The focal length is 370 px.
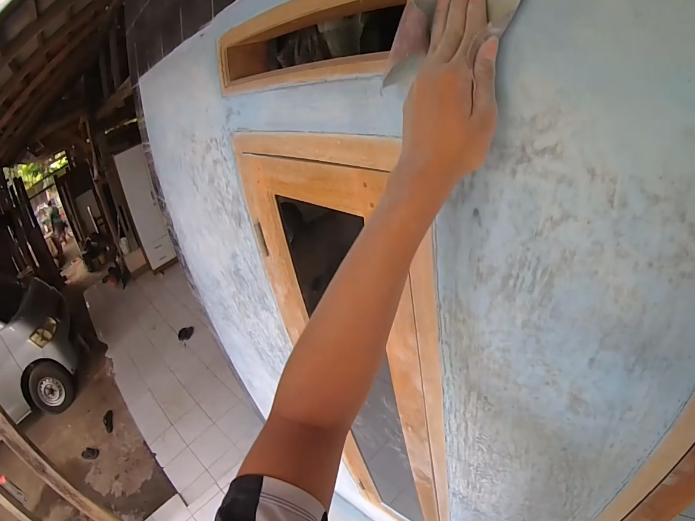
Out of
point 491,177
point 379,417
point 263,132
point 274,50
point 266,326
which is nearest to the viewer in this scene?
point 491,177

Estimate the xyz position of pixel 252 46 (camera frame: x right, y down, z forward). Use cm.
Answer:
(-20.4, -40.1, 61.3)

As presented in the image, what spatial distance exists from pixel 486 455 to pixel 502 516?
0.27 meters

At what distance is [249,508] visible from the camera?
237 mm

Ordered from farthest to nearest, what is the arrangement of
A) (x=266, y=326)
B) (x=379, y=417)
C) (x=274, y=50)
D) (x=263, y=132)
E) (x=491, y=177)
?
(x=266, y=326) > (x=379, y=417) > (x=274, y=50) > (x=263, y=132) > (x=491, y=177)

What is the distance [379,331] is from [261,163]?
44.5 cm

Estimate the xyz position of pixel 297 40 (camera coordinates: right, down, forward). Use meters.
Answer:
(-0.126, -0.440, 0.659)

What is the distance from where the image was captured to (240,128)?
2.176 feet

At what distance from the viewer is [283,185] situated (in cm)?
62.3

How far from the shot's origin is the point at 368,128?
16.62 inches

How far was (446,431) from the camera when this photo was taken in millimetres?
628

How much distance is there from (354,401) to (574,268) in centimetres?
24.3

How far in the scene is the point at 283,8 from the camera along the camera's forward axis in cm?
44.1

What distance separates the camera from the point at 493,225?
0.35 m

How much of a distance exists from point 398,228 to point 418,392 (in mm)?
434

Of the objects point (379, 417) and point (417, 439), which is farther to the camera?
point (379, 417)

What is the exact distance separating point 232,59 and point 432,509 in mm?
1283

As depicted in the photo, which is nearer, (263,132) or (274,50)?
(263,132)

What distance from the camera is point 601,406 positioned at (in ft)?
1.10

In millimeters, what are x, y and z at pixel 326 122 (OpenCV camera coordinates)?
(-34, -181, 472)

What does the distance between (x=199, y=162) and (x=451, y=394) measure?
31.74 inches

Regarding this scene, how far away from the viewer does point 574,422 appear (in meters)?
0.38

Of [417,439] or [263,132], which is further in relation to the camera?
[417,439]
